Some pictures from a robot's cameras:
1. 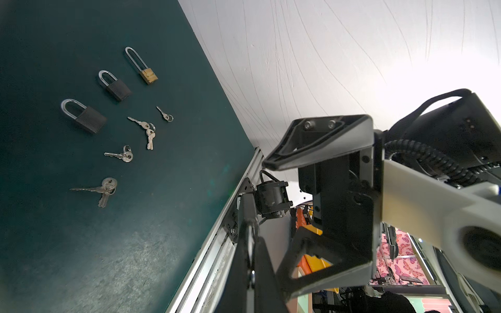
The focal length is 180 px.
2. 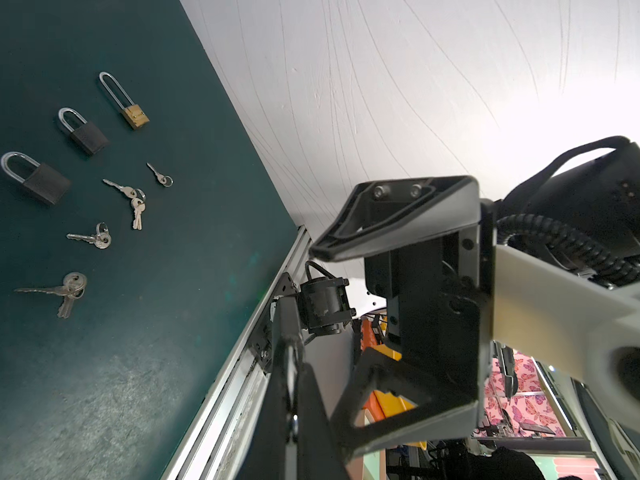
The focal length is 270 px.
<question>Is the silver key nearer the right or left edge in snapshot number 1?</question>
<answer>left</answer>
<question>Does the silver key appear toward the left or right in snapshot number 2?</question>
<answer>left</answer>
